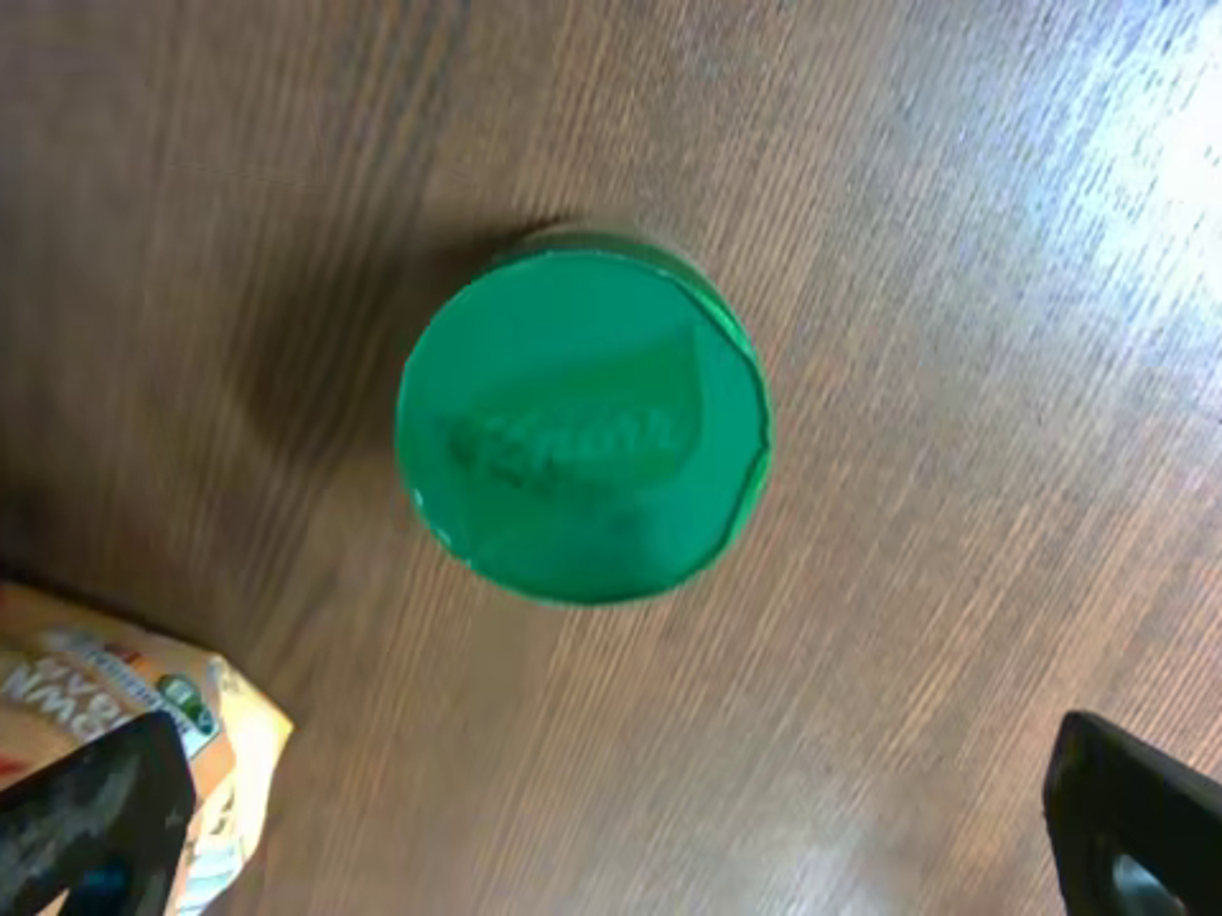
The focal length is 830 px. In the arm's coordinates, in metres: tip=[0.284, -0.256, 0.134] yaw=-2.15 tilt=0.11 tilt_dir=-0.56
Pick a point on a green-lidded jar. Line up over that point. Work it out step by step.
Green-lidded jar: pixel (586, 393)
Spot straight below the gripper: (628, 544)
Gap right in the image ≈ -0.006 m
Gap up in the image ≈ 0.028 m
Image right, in the arm's axes = (cos(yaw), sin(yaw)) = (cos(-2.15), sin(-2.15)) = (-0.547, -0.837)
Image up, in the arm's axes = (-sin(yaw), cos(yaw)) = (0.837, -0.547)
Move = gap right · image right + gap up · image up = -0.006 · (-0.547, -0.837) + 0.028 · (0.837, -0.547) = (0.027, -0.010) m
New position = tip + move = (0.284, -0.256) + (0.027, -0.010) = (0.311, -0.266) m
Length of the move = √(0.027² + (-0.010)²) = 0.029 m
Already lined up (within 0.02 m)? 0.029 ≥ 0.02, so no
